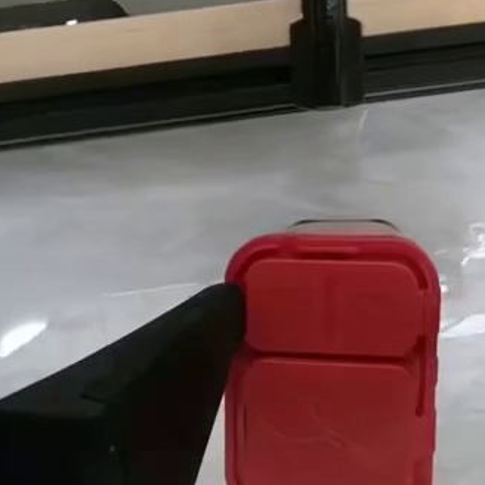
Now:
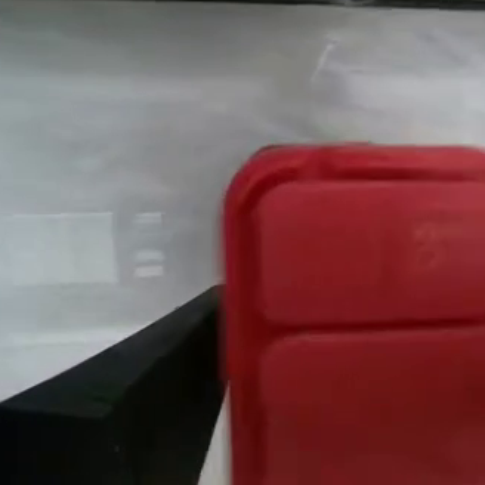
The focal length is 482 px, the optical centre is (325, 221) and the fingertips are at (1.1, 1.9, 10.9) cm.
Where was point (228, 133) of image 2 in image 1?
[269, 213]
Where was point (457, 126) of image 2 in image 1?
[451, 185]
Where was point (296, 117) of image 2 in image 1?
[321, 194]
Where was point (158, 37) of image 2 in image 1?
[212, 149]
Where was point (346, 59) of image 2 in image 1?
[357, 145]
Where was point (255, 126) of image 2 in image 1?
[289, 205]
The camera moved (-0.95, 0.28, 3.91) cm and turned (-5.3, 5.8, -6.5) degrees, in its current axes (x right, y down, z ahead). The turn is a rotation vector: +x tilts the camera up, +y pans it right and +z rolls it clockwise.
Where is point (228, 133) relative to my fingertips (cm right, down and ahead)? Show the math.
Same point in image 1: (269, 213)
Lens distortion: small
Without the rotation = (269, 213) rotated by (5.3, -5.8, 6.5) degrees = (222, 158)
Disparity in y = 158 - 133 = 25 px
Pixels from centre = 158 - 221 = -63 px
Depth = (focal length * move down - pixels from centre * move ahead) / disparity = (482 * 0.28 - (-63) * 3.91) / 25 = (134.96 - (-246.33)) / 25 = 381.29 / 25 = 15.3 cm
Right of the camera = (x - centre x) * depth / focal length = (228 - 325) * 15.3 / 482 = -3.1 cm
Down from the camera = (y - centre y) * depth / focal length = (133 - 221) * 15.3 / 482 = -2.8 cm
From the fingertips = (right, down, depth) - fingertips = (-3.1, -2.8, 15.3) - (1.1, 1.9, 10.9) = (-4.2, -4.7, 4.4) cm
Between the fingers? no
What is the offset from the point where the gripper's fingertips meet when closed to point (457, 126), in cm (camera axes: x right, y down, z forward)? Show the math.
Same point in image 1: (451, 185)
Lens distortion: small
Without the rotation = (451, 185) rotated by (5.3, -5.8, 6.5) degrees = (407, 153)
Disparity in x = 407 - 457 = -50 px
Pixels from centre = 407 - 325 = 82 px
Depth = (focal length * move right - pixels from centre * move ahead) / disparity = (482 * (-0.95) - 82 * 3.91) / (-50) = (-457.9 - 320.62) / (-50) = -778.52 / (-50) = 15.6 cm
Right of the camera = (x - centre x) * depth / focal length = (457 - 325) * 15.6 / 482 = 4.3 cm
Down from the camera = (y - centre y) * depth / focal length = (126 - 221) * 15.6 / 482 = -3.1 cm
From the fingertips = (right, down, depth) - fingertips = (4.3, -3.1, 15.6) - (1.1, 1.9, 10.9) = (3.2, -5.0, 4.7) cm
Between the fingers? no
